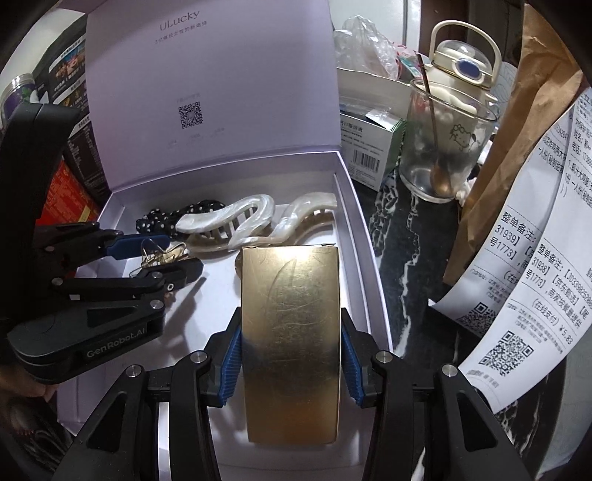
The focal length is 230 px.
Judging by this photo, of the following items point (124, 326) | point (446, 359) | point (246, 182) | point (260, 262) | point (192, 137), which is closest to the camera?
point (124, 326)

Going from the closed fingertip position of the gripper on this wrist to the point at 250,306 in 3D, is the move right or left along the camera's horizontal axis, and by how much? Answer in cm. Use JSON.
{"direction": "left", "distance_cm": 1.9}

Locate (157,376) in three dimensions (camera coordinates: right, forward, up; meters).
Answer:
(-0.050, 0.066, -0.047)

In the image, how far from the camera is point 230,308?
0.162 m

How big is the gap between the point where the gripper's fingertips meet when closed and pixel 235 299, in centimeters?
5.6

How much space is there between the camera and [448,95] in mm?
160

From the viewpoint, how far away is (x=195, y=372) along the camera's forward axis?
0.067 metres

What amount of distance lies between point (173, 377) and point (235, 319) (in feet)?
0.144

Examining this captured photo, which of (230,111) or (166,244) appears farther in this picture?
(166,244)

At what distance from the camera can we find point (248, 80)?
127 mm

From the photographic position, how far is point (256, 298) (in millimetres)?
100

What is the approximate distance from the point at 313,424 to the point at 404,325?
0.101 metres

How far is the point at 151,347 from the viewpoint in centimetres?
14.8

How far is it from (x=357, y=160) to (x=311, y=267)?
0.146 meters

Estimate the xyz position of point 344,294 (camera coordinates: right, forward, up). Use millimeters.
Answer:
(38, 159, -30)

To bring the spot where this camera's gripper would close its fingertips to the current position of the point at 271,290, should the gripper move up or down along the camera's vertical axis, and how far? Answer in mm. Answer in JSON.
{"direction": "up", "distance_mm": 20}

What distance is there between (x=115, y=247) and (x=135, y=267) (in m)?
0.069

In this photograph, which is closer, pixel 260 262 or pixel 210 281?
pixel 260 262

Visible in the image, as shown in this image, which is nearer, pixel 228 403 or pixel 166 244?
pixel 228 403

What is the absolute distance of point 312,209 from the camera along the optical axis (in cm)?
16.7

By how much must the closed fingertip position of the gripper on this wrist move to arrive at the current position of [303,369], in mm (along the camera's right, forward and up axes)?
(4, -41, -13)

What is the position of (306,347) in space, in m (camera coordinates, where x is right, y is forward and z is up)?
(0.006, 0.091, -0.040)

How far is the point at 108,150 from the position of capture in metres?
0.147

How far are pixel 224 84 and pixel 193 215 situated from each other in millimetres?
104

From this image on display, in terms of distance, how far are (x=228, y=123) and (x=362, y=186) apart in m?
0.144

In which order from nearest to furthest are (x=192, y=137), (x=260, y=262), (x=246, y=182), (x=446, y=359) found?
1. (x=260, y=262)
2. (x=446, y=359)
3. (x=192, y=137)
4. (x=246, y=182)

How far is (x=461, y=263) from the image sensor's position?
13.4 cm
